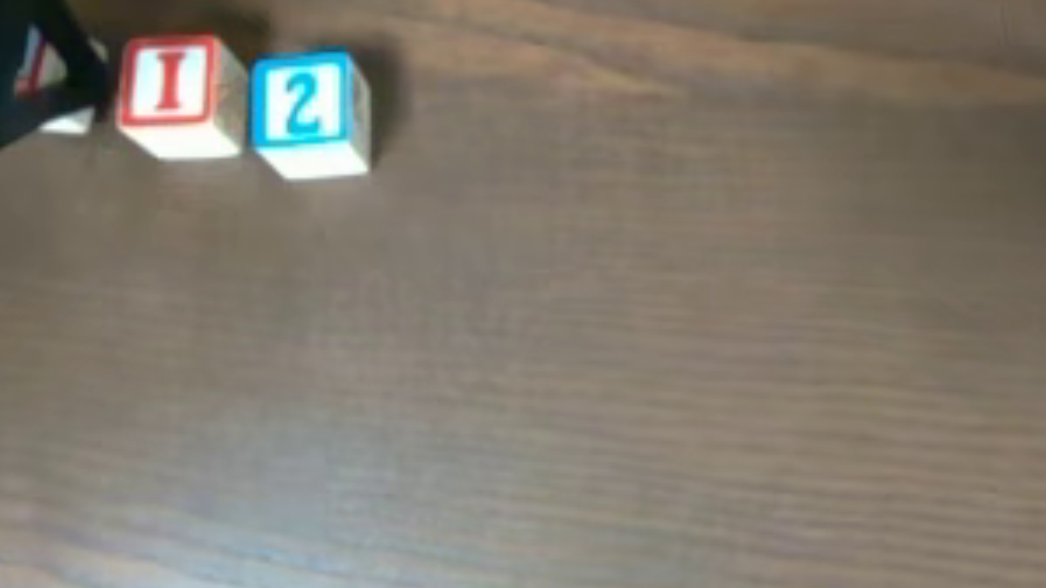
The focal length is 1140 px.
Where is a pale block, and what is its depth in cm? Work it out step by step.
Position in the image: (313, 92)
Opposite edges: (253, 113), (369, 113)
Size in pixels = 369 − 253 = 116 px
Actual size ≈ 3.5 cm
Distance = focal length × actual size ÷ size in pixels = 1140 × 3.5 ÷ 116 = 34.4 cm
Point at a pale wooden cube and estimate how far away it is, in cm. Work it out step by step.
Position in the image: (180, 117)
Opposite edges: (120, 98), (246, 98)
Size in pixels = 246 − 120 = 126 px
Actual size ≈ 3.8 cm
Distance = focal length × actual size ÷ size in pixels = 1140 × 3.8 ÷ 126 = 34.4 cm
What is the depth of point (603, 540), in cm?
33.1
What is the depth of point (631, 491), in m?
0.33
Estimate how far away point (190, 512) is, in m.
0.34
